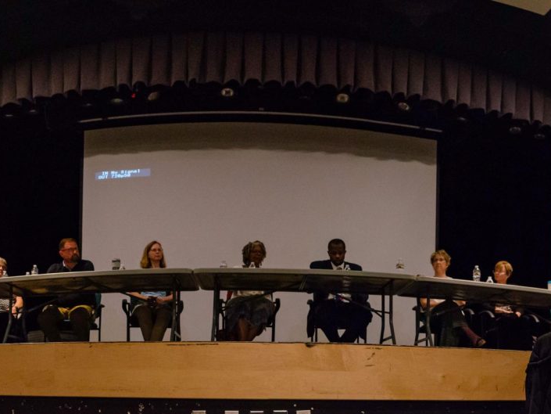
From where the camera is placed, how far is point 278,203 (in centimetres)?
753

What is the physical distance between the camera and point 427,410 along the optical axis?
390 centimetres

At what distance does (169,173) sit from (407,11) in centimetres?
270

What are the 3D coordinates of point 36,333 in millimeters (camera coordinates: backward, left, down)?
(-6246, 1721, 905)

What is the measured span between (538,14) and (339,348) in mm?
3250

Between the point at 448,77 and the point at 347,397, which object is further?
the point at 448,77

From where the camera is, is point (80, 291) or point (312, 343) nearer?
point (312, 343)

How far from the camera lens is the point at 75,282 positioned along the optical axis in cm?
454

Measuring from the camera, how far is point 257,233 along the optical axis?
7.49 m

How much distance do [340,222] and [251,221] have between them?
769 mm

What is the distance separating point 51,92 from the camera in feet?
22.4

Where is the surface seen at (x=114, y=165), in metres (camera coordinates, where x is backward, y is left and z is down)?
(-7.68, 1.42, -0.37)

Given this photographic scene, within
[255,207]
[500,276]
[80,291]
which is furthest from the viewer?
[255,207]

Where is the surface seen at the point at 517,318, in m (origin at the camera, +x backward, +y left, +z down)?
(-5.47, -1.51, 0.70)

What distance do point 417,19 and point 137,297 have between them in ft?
8.61

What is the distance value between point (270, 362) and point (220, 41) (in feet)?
11.0

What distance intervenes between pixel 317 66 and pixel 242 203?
151 centimetres

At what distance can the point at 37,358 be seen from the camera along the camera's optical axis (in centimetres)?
387

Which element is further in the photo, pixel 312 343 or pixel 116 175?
pixel 116 175

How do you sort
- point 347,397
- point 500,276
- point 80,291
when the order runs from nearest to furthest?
point 347,397 → point 80,291 → point 500,276

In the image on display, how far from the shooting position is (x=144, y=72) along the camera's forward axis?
6565mm

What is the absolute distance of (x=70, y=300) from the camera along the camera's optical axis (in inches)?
217

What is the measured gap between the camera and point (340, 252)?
5.94 metres
